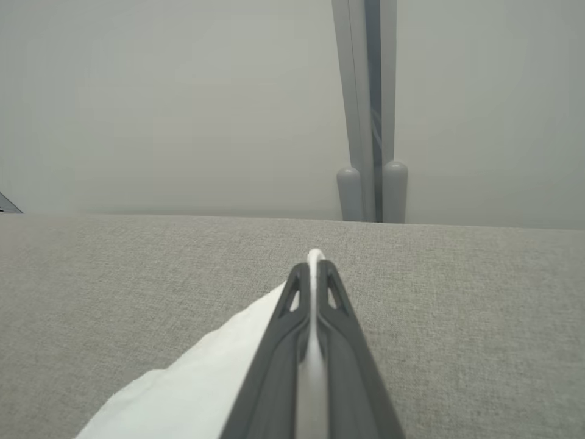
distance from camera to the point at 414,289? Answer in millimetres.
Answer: 160
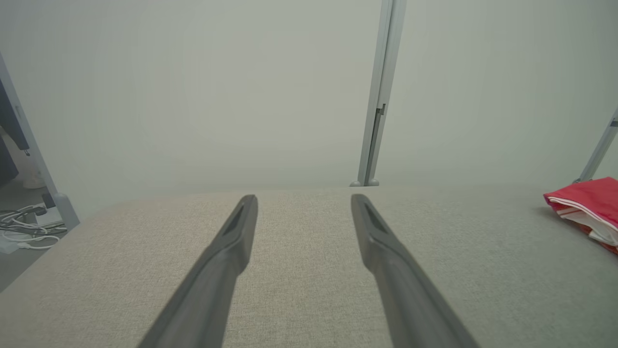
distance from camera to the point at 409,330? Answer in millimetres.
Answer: 56
